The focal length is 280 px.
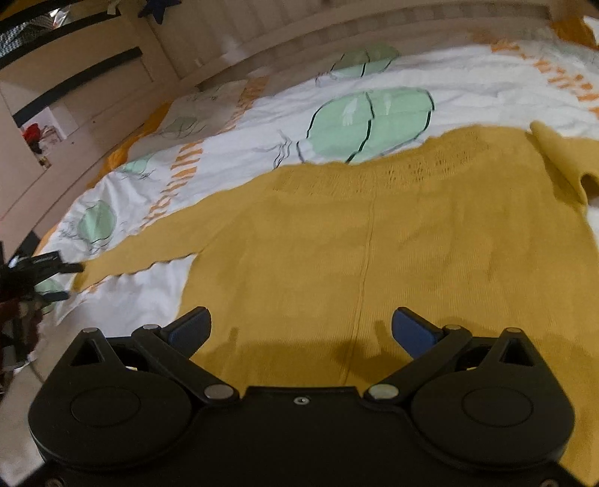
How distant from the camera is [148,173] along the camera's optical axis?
662 millimetres

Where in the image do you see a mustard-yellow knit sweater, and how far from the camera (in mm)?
(374, 240), 229 mm

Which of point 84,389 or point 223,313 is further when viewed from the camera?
point 223,313

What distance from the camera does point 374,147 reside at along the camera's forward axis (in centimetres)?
35.4

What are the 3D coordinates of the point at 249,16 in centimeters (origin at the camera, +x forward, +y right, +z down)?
(88.7, -23.0, -99.3)

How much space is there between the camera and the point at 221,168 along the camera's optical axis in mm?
534

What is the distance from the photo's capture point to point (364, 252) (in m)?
0.225

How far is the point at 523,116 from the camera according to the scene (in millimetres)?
255

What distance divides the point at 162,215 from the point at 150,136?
50.3cm

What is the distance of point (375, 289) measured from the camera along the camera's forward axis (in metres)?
0.194

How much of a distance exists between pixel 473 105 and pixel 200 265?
1.416 ft

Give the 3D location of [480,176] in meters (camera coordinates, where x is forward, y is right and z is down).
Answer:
(0.220, 0.168, -0.066)

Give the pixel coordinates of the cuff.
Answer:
(84, 275)

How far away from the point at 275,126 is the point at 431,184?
1.241 feet

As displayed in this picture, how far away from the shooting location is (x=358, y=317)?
183 mm

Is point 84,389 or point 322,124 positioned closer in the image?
point 84,389

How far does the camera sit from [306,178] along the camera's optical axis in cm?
35.0

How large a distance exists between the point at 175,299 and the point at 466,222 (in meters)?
0.300

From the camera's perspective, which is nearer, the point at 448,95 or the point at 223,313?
the point at 223,313
